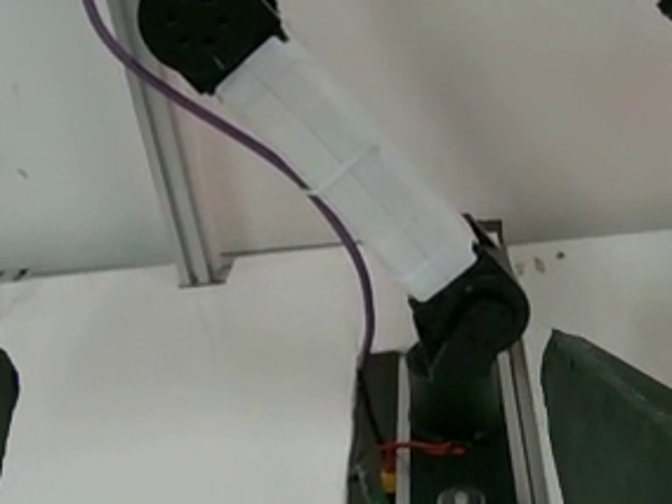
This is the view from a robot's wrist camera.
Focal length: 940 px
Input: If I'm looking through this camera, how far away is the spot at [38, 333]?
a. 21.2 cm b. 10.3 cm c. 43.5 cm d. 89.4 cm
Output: d
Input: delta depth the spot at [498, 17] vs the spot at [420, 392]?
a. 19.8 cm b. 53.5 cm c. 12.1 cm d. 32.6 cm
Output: a
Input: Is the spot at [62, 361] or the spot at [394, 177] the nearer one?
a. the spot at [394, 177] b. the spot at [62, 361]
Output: a
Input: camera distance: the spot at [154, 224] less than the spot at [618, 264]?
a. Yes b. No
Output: b
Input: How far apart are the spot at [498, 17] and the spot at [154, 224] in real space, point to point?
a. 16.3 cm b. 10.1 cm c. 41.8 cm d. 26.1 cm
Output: c
